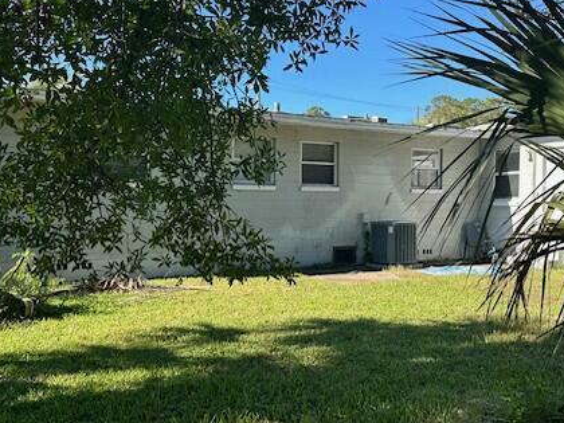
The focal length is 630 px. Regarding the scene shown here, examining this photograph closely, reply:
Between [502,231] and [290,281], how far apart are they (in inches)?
499

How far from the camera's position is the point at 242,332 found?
7.26 m

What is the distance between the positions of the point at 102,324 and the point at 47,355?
1.52m

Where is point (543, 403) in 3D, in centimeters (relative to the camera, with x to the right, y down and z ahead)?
(159, 117, 370)

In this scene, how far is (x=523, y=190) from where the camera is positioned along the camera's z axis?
15.0 metres

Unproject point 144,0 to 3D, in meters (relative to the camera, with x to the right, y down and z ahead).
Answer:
(-0.57, -0.88, 2.71)

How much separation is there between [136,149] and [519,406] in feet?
8.52

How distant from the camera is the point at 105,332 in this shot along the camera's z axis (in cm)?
736

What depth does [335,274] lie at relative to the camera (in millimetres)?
12673

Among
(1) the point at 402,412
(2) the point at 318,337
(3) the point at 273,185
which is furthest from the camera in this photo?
(3) the point at 273,185

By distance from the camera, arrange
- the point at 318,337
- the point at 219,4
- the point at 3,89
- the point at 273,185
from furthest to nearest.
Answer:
the point at 273,185, the point at 318,337, the point at 219,4, the point at 3,89

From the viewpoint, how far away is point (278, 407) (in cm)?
450

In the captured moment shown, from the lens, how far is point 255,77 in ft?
9.80

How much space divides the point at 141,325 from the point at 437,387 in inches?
159

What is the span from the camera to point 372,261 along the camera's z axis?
14.2 m

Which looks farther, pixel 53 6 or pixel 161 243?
pixel 161 243

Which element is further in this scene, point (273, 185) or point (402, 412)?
point (273, 185)

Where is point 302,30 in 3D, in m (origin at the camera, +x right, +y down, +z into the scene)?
(0.13, -1.09, 3.84)

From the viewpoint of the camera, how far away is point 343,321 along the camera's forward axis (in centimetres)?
781

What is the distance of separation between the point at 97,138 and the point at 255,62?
2.53 ft

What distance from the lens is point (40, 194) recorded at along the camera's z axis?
3.18 meters

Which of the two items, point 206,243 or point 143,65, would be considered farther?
point 206,243

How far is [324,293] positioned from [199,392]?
17.4 feet
